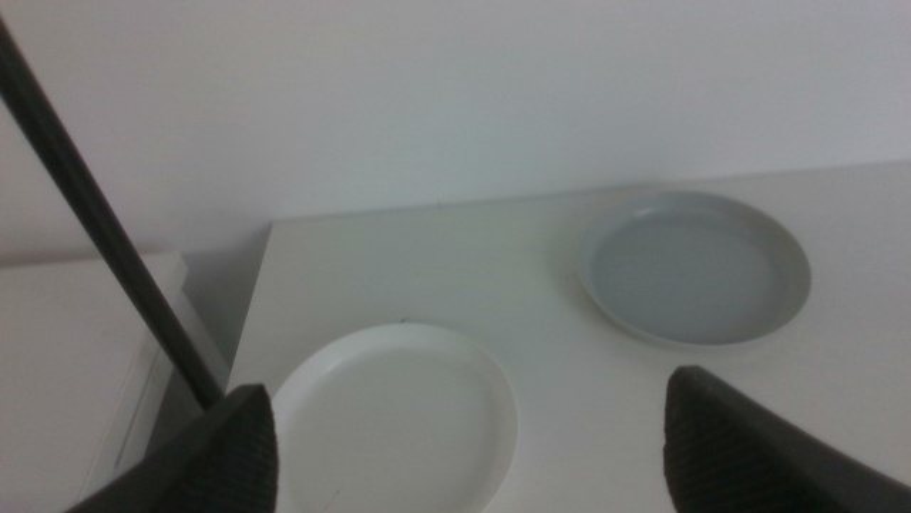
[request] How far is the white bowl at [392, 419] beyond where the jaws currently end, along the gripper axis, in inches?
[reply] approx. 12.0 inches
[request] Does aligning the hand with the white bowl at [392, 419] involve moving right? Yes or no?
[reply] no
